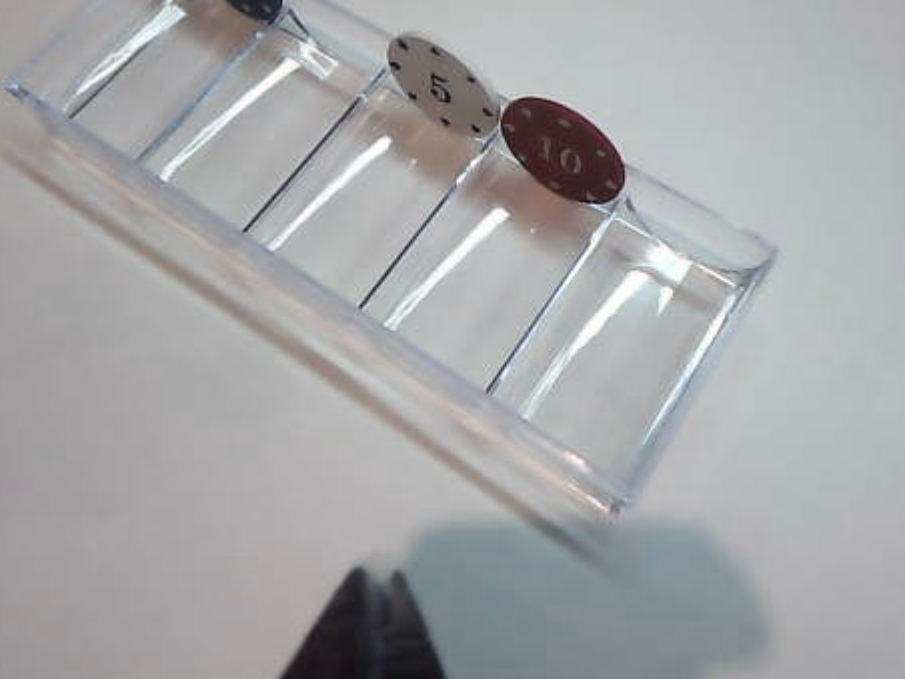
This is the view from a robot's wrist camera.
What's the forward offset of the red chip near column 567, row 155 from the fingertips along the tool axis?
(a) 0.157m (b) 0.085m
(a)
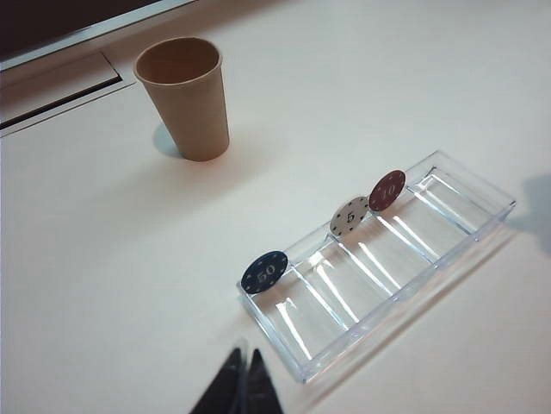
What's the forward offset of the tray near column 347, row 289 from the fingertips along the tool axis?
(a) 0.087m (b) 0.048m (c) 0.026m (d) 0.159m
(d)
